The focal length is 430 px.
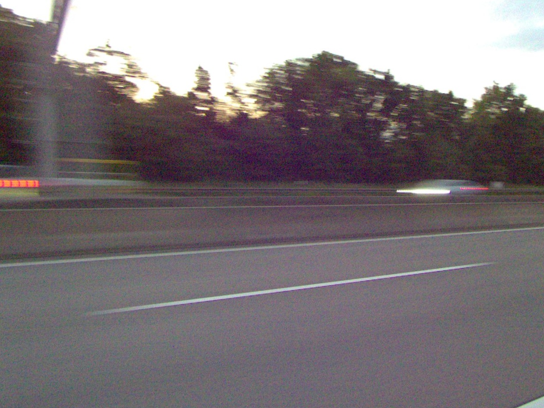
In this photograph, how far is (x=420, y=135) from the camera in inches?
1948

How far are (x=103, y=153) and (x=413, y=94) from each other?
121 feet

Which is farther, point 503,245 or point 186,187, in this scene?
point 186,187

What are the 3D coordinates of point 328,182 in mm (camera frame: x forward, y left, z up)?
(40903, -5438, 2034)

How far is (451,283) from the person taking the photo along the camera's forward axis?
256 inches

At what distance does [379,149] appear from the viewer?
47.9 metres

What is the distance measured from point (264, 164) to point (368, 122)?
49.3 ft

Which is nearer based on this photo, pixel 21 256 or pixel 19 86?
pixel 21 256

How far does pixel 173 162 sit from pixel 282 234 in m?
25.6

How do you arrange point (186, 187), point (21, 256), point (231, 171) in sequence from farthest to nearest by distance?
point (231, 171) > point (186, 187) > point (21, 256)

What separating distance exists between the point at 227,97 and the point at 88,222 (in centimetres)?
3577

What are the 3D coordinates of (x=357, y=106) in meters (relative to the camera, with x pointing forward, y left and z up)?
(46.44, -9.36, 10.24)

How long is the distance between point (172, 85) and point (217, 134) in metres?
6.04

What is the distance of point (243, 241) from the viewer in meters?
10.1

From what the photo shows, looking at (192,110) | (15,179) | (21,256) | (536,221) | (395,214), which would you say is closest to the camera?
(21,256)

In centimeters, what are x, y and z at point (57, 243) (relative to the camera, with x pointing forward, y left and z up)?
(841, 407, -71)

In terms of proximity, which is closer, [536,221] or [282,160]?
[536,221]

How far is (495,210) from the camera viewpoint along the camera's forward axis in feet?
49.7

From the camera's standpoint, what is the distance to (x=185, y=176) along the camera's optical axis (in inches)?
1393

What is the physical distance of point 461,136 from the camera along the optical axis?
54.6 m

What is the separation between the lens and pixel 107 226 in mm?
8872

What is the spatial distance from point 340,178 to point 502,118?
103ft

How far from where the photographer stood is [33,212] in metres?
8.31
